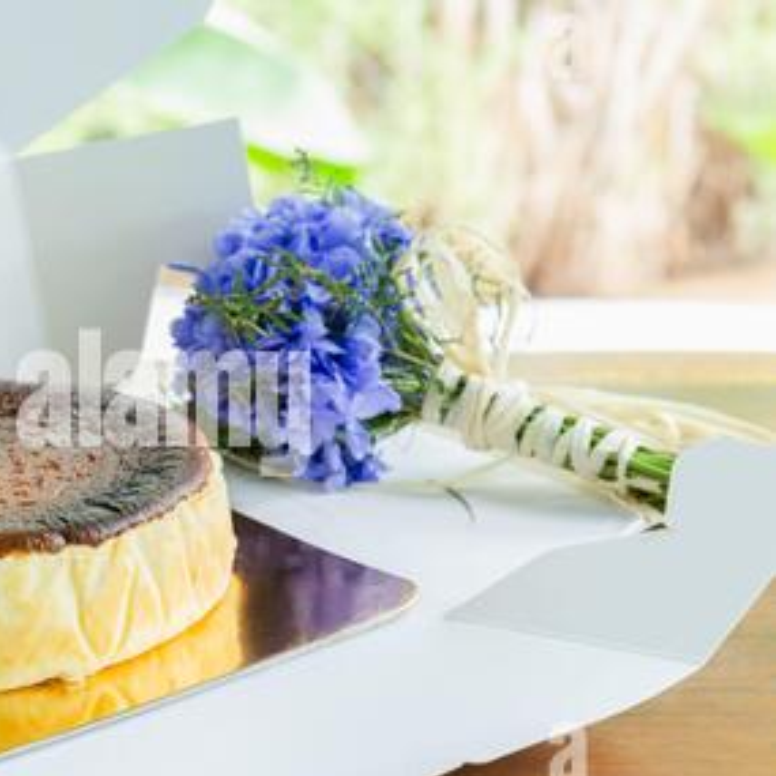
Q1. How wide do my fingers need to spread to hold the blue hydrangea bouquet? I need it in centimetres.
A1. 11 cm

